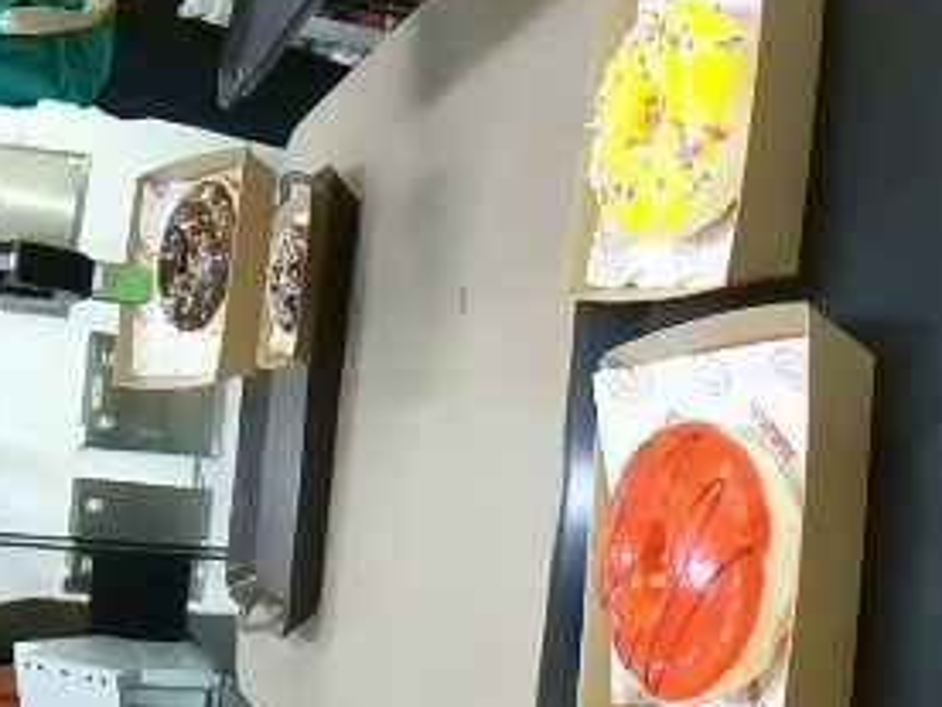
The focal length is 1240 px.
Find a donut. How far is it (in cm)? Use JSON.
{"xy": [704, 514], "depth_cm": 38.8}
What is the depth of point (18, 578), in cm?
437.4
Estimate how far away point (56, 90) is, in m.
2.843
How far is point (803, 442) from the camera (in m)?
0.347
